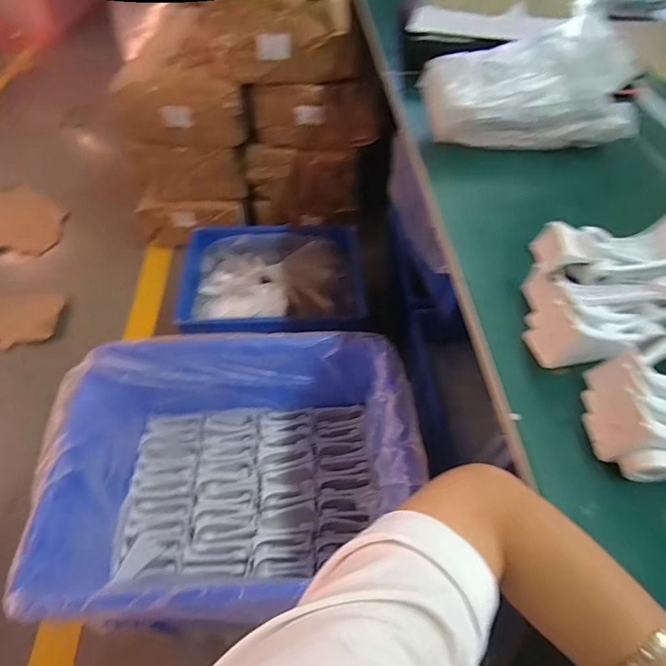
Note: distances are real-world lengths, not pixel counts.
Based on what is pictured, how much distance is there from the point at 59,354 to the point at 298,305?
90.7 cm

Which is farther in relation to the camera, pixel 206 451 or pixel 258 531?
pixel 206 451

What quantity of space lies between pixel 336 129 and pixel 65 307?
113.5 centimetres

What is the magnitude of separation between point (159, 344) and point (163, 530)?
345 mm

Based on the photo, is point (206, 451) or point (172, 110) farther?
point (172, 110)

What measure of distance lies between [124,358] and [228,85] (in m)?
0.99

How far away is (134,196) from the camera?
1.73 metres

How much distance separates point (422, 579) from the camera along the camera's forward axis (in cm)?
19.5

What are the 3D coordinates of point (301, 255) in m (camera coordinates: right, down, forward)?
(-0.099, -0.242, 1.305)

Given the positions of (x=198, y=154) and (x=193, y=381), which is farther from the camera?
(x=198, y=154)

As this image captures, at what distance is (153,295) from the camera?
1512 millimetres

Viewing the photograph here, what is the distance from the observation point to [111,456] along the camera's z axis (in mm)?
721

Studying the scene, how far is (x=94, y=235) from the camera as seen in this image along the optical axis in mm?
1707

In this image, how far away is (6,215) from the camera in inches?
62.69

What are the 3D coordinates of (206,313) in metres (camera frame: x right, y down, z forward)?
(-0.350, -0.052, 1.138)

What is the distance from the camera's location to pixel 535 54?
59.0cm

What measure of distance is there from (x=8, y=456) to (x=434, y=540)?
1493 millimetres

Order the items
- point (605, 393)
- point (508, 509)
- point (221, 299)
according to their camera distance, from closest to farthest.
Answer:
point (508, 509) < point (605, 393) < point (221, 299)

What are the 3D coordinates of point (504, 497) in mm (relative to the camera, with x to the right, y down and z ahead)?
(110, 105, 263)

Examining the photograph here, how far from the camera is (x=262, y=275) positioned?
4.063ft

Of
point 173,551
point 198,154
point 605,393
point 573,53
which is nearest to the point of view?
point 605,393

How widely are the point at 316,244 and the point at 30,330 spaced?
40.12 inches

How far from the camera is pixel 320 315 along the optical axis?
1.20 metres
